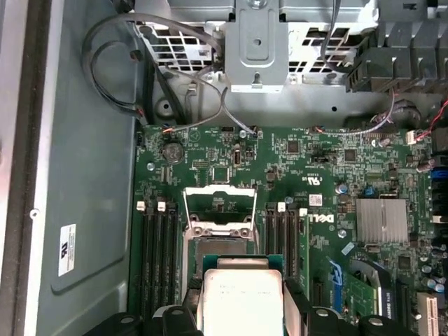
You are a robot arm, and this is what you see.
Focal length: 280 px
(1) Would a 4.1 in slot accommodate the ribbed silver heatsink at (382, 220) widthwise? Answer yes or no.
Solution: Yes.
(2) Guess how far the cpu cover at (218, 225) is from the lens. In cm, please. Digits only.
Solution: 27.2
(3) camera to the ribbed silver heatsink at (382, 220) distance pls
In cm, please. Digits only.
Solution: 26.5
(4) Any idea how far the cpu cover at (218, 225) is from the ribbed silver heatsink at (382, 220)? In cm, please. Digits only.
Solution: 15.8
